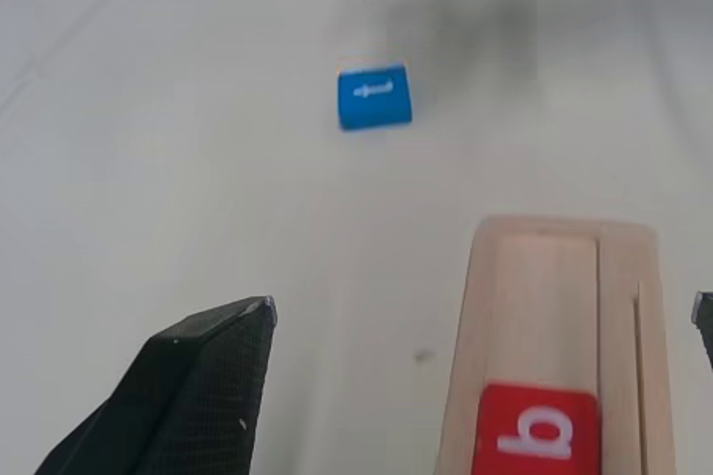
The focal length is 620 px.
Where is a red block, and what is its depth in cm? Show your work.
Location: (539, 435)
Opposite edges: (477, 438), (598, 452)
Span in the image = √((598 - 477)² + (452 - 438)²) = 122 px
Physical span ≈ 2.9 cm
Distance = focal length · physical span / span in the image = 620 · 2.9 / 122 = 14.7 cm
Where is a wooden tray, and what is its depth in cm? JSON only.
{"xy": [560, 306], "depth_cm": 17.7}
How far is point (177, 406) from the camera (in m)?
0.067
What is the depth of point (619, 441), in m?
0.150
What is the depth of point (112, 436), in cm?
6.3
